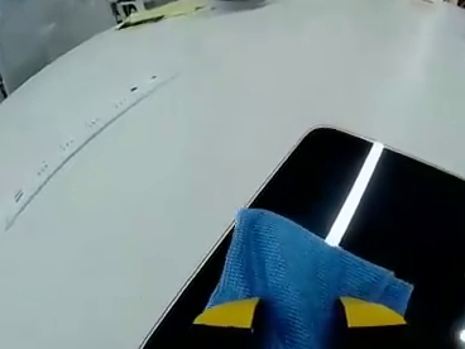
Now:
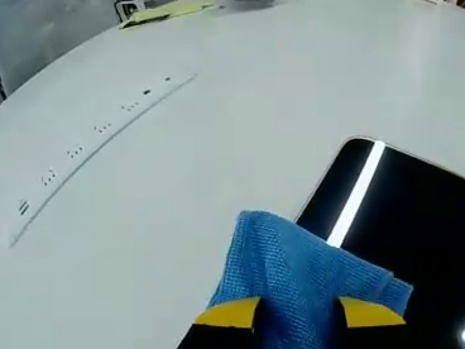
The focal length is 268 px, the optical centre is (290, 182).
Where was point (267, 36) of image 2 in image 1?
[252, 34]
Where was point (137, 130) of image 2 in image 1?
[122, 124]
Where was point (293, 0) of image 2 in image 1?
[286, 0]
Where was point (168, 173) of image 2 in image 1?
[145, 162]
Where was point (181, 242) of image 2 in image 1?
[149, 221]
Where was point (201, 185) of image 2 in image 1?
[172, 171]
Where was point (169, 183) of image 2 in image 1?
[145, 171]
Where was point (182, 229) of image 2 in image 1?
[151, 210]
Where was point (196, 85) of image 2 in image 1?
[179, 82]
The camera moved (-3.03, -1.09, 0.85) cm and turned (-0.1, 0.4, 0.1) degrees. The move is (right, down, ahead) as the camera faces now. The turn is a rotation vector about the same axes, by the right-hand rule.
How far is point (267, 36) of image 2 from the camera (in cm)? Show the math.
In image 1: (252, 34)
Lens distortion: too large to triangulate
Depth ≈ 40.3 cm
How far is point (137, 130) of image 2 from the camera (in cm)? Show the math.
In image 1: (122, 124)
Lens distortion: too large to triangulate
Depth ≈ 23.4 cm
